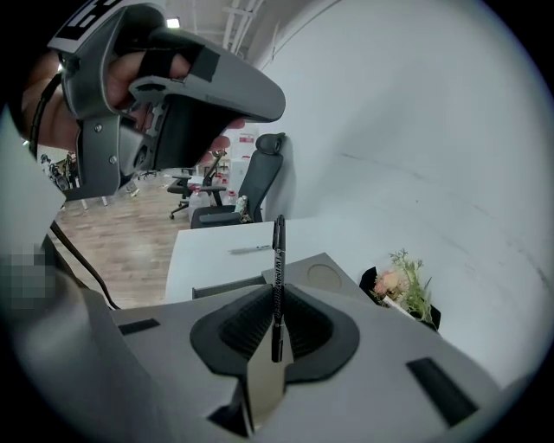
**For this image, determine the depth of the spot at (275,102).**
3.3 in

**Give me the direct distance from the spot at (348,189) to the spot at (372,221).**
6.2 in

**Find the distance between the spot at (218,243) and the spot at (275,102).**
14.7 in

**How far off is the spot at (176,128) from whoever took this picture?**
2.8 in

**How far off is the spot at (299,212) from the spot at (176,128)?**
29.7 in

**Compute the depth of the spot at (372,221) in camera coordinates.**
15.7 in

